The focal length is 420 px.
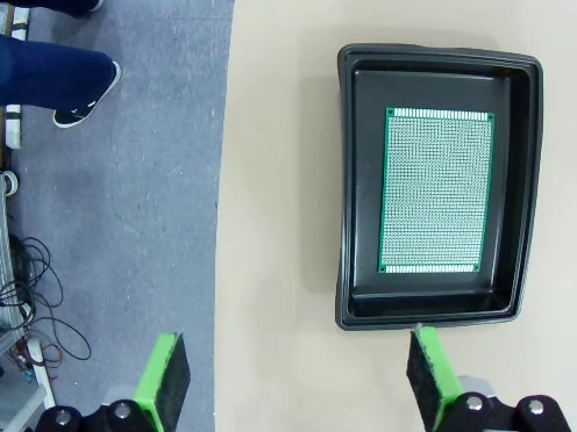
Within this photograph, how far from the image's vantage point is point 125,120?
1173 millimetres

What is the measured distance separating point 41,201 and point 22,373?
0.809m

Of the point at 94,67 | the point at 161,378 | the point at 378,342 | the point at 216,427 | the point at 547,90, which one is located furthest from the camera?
the point at 94,67

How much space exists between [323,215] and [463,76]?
0.139 m

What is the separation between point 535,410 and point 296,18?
0.258 m

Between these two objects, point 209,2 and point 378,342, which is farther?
point 209,2

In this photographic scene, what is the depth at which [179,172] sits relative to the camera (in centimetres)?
120.4

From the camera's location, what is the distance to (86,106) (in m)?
1.066

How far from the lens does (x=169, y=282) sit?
4.273 feet

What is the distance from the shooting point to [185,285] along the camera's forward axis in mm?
1300

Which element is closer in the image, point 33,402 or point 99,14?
point 99,14

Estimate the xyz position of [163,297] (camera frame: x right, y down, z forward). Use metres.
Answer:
(-0.410, 0.269, 1.319)

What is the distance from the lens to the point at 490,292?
296mm

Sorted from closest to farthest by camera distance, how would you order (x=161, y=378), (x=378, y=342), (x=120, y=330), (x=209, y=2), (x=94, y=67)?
(x=161, y=378) < (x=378, y=342) < (x=94, y=67) < (x=209, y=2) < (x=120, y=330)

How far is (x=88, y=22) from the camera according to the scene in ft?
3.593

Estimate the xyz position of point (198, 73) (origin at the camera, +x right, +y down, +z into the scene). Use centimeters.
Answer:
(-25.7, -40.3, 112.6)

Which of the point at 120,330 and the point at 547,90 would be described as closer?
the point at 547,90

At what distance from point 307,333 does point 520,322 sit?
0.593ft

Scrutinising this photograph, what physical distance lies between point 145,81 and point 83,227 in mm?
519

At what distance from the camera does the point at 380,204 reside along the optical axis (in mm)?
288

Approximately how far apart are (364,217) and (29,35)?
4.463 feet

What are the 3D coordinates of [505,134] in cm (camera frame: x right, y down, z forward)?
(15.5, -5.8, 26.8)

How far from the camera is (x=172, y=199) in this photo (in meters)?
1.227
